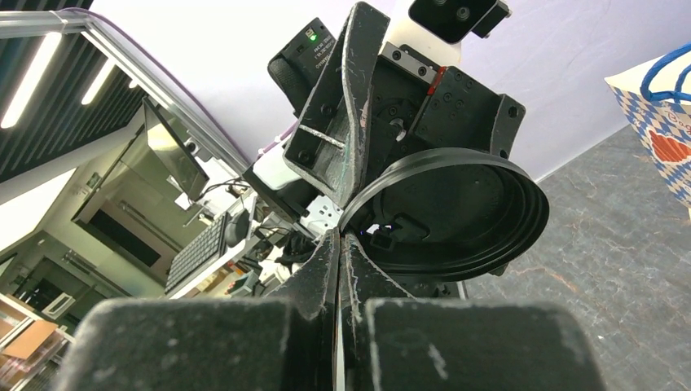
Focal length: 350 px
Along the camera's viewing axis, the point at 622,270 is 48.6 centimeters out.
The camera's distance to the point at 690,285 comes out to 41.8 centimeters.
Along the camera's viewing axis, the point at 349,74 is 18.0 centimeters out.
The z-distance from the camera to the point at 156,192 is 485.5 centimeters.
